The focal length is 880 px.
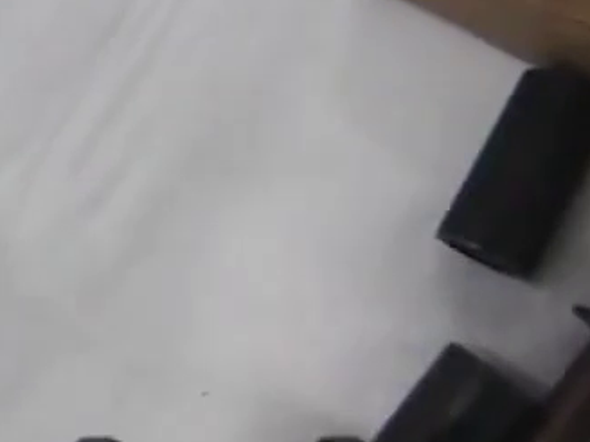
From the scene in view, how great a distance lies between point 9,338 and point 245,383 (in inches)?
2.12

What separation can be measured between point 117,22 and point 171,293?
0.204ft

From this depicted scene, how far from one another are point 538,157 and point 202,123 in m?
0.07

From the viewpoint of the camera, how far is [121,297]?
0.18 m

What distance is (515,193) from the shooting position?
0.507 feet

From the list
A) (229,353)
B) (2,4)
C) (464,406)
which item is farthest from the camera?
(2,4)

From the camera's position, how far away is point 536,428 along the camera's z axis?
152 mm

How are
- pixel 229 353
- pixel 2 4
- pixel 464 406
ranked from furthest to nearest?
pixel 2 4
pixel 229 353
pixel 464 406

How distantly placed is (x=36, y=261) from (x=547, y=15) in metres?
0.11

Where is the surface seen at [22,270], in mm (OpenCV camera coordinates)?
(-59, 11, 188)

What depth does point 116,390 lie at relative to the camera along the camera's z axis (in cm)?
17.8

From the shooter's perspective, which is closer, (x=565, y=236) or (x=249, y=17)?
(x=565, y=236)

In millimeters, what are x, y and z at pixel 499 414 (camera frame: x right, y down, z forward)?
(34, 32, 150)

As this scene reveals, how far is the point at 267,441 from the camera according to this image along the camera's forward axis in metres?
0.17

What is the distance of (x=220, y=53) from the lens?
188 mm

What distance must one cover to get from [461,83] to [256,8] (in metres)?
0.05

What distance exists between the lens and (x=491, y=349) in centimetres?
16.5

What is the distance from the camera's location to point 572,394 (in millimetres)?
151

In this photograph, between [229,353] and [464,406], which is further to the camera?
[229,353]

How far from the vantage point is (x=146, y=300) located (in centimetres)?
18.1

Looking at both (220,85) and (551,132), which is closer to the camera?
(551,132)

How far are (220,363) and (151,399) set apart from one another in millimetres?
16

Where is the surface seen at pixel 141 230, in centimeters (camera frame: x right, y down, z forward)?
(-3.2, 0.2, 18.4)
